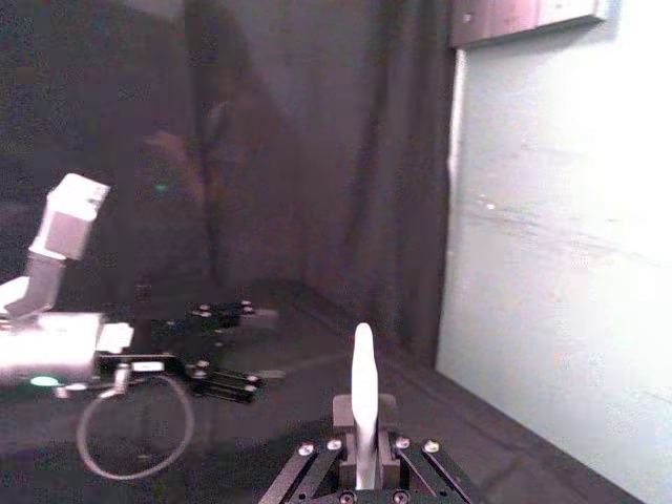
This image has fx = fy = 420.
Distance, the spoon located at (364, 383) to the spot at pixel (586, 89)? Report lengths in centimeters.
68.9
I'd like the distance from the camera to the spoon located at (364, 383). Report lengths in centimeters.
14.9
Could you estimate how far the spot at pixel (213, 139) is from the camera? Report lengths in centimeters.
76.5
